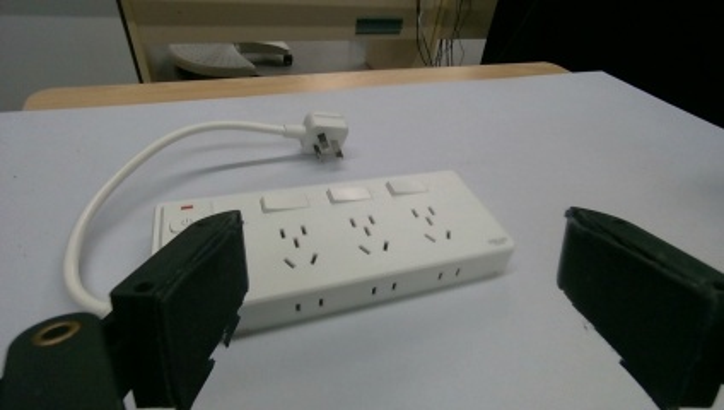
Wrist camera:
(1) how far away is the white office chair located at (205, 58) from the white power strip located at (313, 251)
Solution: About 1.746m.
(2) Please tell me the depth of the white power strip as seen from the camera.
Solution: I'd say 0.212m.
